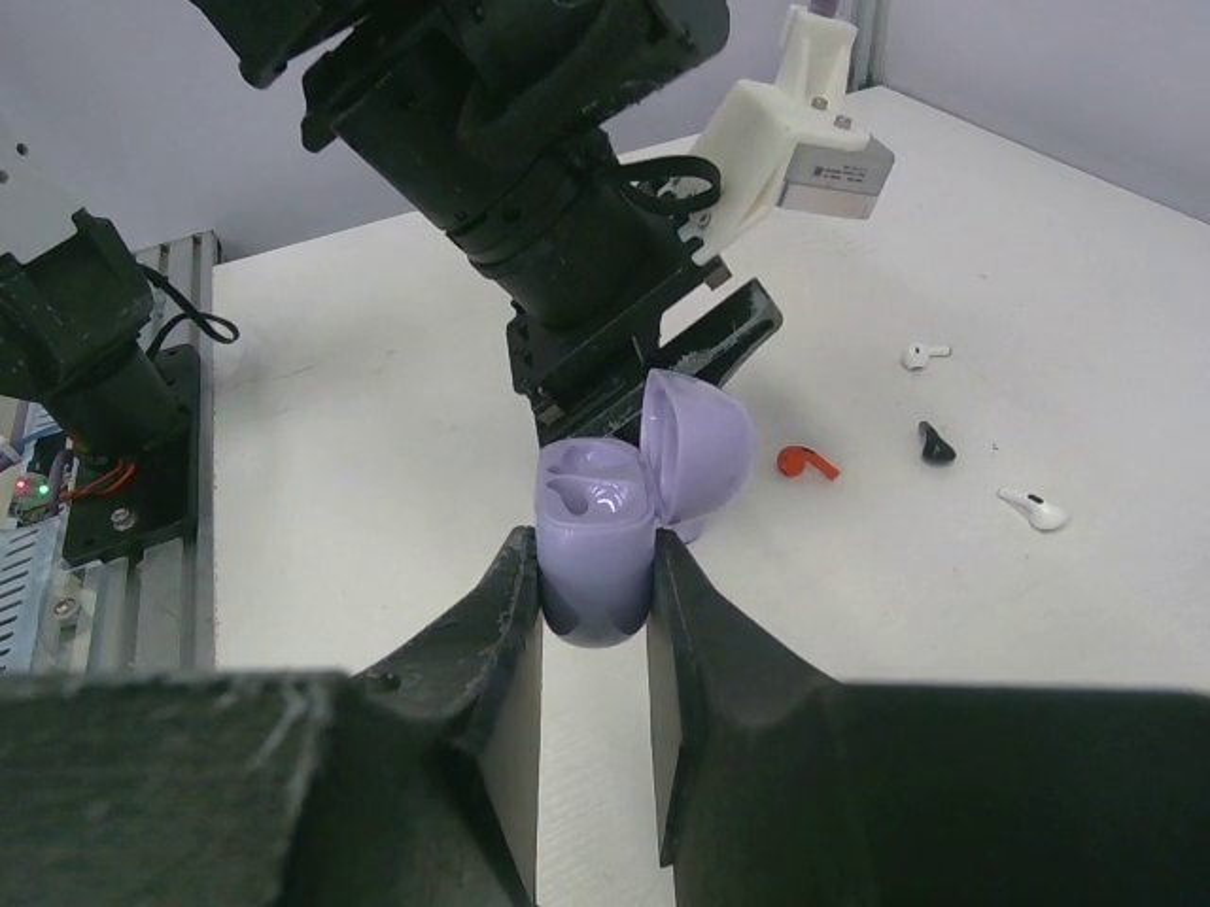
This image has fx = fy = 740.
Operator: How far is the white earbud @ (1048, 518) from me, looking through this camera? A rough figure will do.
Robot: roughly 35 centimeters
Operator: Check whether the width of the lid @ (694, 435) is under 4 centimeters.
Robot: yep
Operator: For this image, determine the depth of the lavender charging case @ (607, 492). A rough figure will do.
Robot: roughly 12 centimeters
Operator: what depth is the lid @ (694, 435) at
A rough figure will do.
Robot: roughly 12 centimeters
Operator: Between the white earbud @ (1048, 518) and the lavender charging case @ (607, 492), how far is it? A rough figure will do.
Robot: roughly 31 centimeters
